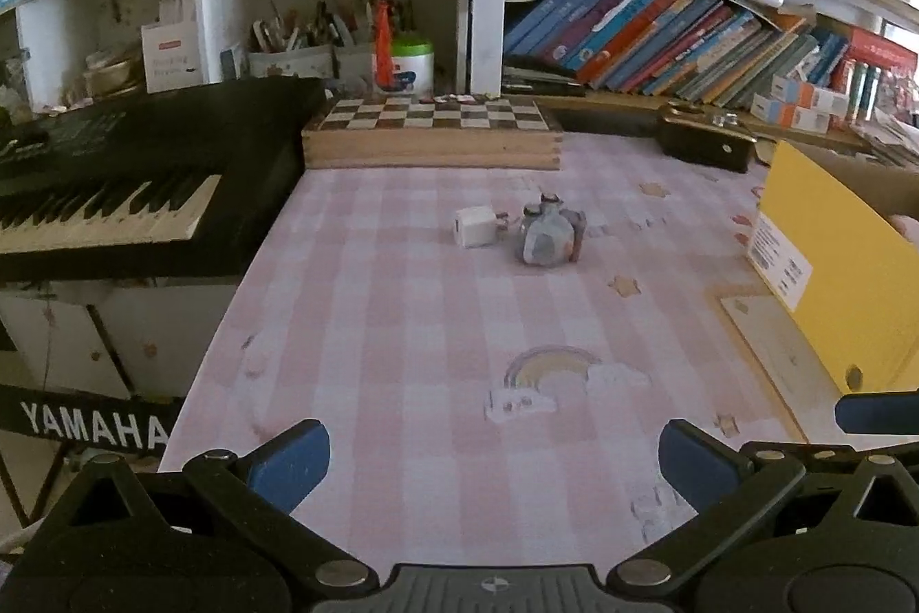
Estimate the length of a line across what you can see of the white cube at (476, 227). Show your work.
Physical size ≈ 3.6 cm
Edges: (455, 228), (499, 226)
Size in pixels = √((499 − 455)² + (228 − 226)²) = 44 px
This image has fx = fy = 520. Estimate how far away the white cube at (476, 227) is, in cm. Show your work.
Distance = focal length × physical size / size in pixels = 520 × 3.6 / 44 = 42.5 cm
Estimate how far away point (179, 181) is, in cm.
46.4
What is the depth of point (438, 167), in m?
0.543
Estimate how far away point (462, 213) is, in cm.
40.9
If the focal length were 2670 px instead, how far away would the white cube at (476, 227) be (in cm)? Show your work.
Distance = focal length × physical size / size in pixels = 2670 × 3.6 / 44 = 218.5 cm
